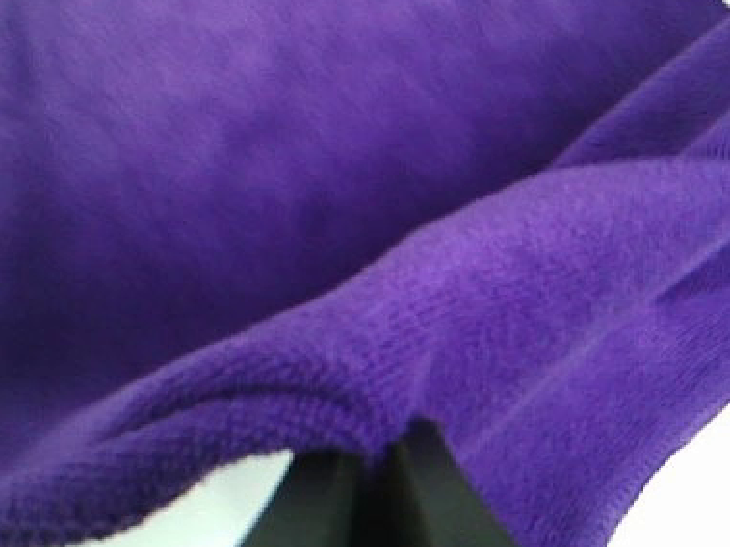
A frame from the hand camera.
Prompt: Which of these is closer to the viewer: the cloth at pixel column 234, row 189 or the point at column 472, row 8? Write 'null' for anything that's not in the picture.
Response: cloth at pixel column 234, row 189

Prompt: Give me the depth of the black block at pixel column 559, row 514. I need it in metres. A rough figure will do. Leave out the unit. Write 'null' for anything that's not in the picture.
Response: null

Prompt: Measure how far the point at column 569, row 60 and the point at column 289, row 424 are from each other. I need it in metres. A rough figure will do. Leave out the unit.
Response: 0.23

